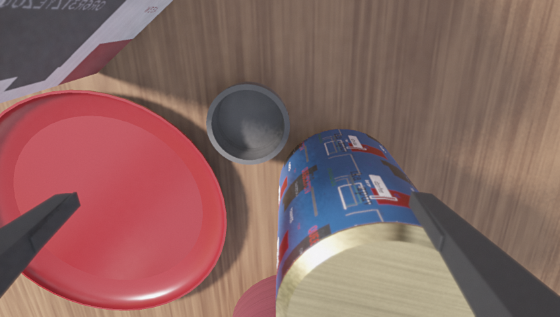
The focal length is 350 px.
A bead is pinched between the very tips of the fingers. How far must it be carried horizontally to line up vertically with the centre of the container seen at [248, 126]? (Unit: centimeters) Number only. 0.8
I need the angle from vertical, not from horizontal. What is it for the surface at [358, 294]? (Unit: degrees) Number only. 90
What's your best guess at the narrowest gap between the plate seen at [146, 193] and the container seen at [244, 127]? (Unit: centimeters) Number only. 1.2
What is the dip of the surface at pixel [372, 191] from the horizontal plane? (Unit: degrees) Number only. 90
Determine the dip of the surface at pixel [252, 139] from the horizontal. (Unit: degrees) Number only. 0
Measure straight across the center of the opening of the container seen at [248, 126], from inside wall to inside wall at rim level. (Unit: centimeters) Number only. 4.0
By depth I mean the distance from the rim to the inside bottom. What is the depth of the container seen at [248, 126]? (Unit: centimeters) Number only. 1.6
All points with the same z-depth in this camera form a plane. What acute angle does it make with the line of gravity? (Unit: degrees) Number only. 68
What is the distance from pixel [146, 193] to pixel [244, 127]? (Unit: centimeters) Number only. 8.0
